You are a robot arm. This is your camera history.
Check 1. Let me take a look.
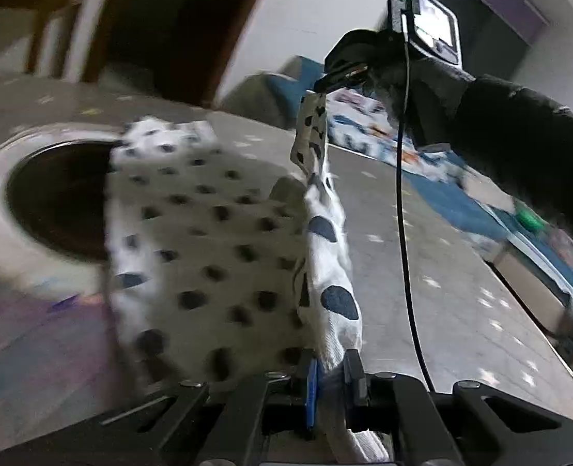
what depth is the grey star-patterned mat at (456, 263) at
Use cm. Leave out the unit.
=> 52
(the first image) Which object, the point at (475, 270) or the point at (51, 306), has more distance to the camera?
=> point at (475, 270)
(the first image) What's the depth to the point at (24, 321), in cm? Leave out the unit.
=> 19
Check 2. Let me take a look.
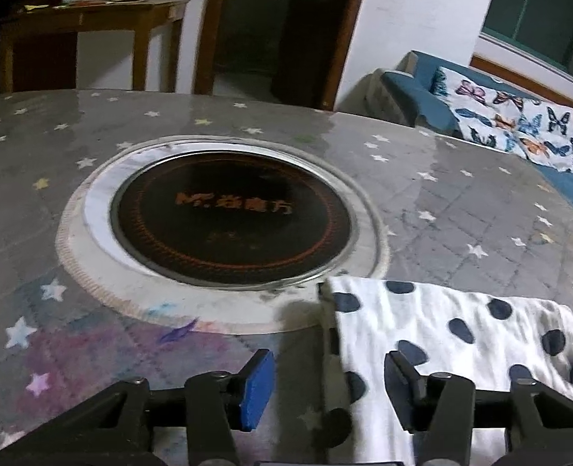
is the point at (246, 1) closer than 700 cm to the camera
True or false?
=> true
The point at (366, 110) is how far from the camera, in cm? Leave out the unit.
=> 214
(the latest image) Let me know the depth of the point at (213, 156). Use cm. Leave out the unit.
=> 44
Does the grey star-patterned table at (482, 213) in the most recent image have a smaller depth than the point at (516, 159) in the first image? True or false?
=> false
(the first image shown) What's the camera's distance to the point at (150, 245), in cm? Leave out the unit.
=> 29
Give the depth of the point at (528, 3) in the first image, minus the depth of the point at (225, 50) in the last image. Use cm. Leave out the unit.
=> -114
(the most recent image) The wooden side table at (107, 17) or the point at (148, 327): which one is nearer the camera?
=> point at (148, 327)
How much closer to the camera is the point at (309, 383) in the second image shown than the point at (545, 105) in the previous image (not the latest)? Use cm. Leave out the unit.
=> 4
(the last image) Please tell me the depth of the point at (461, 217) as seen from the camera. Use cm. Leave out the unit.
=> 42
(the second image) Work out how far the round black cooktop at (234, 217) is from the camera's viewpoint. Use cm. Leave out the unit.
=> 35
